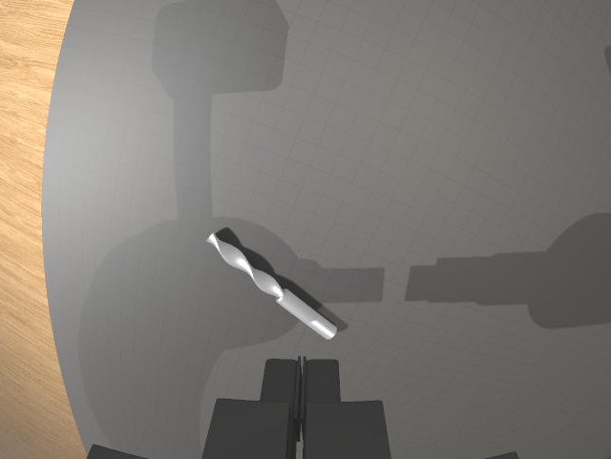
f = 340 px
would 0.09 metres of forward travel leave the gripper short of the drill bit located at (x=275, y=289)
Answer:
no
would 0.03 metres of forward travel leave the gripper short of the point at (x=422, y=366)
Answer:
yes
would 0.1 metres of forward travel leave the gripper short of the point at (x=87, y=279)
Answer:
no
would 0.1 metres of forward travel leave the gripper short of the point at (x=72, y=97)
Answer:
no
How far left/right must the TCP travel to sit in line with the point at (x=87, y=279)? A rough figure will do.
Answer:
left 0.13 metres
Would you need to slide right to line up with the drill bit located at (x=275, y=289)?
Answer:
no
